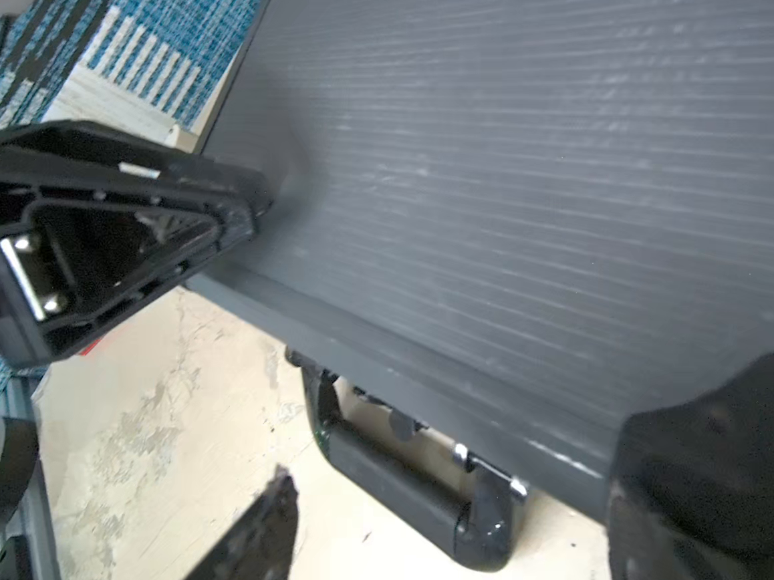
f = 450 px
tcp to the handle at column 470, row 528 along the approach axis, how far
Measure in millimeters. About 59 mm
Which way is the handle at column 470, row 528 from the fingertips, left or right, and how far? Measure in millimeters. 7 mm right
